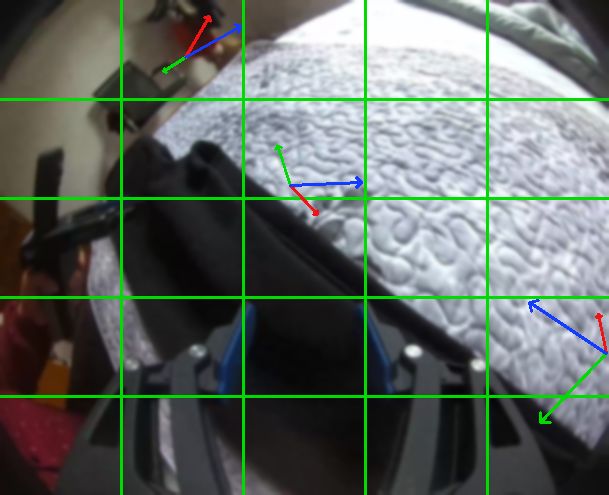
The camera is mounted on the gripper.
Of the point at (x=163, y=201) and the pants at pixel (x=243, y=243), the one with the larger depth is the point at (x=163, y=201).
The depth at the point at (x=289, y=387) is 136 mm.
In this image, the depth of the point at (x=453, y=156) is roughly 174 mm.
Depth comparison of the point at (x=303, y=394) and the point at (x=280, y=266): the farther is the point at (x=280, y=266).
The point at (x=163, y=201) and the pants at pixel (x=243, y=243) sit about 128 mm from each other.
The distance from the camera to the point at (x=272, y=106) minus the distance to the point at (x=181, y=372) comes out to 247 mm.
